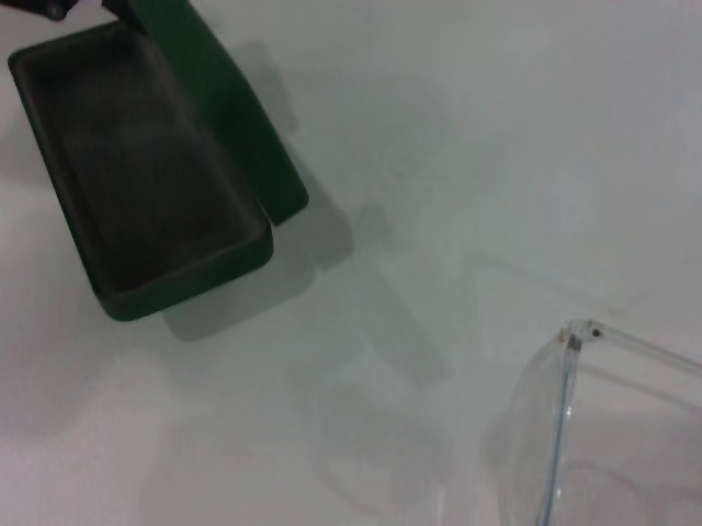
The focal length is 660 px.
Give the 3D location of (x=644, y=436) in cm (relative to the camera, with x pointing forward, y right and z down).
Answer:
(28.3, 12.1, 7.3)

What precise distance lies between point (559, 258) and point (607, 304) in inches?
1.22

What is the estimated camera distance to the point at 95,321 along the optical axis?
11.73 inches

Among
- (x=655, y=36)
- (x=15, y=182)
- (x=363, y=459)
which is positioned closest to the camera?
(x=363, y=459)

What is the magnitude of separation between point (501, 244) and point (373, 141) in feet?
0.29

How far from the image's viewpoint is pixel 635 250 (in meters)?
0.33

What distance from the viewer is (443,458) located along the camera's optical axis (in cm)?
27.4

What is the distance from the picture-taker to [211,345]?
0.29m

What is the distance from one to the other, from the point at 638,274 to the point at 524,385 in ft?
0.28

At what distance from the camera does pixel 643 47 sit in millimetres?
408

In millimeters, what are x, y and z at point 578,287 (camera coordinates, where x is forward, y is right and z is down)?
(319, 105, 11)

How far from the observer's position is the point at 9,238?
317 millimetres

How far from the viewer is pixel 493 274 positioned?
321 millimetres

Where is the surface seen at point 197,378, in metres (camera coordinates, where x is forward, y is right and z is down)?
(0.286, -0.069, 0.049)

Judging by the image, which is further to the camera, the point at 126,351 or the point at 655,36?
the point at 655,36

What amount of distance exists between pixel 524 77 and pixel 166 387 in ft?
0.87

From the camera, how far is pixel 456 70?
0.39 metres

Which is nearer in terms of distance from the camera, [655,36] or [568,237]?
[568,237]

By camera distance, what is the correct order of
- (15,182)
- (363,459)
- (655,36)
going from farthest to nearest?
(655,36)
(15,182)
(363,459)

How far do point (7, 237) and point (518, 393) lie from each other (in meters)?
0.25

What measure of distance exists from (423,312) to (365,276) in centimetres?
3.3

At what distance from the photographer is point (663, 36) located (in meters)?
0.41
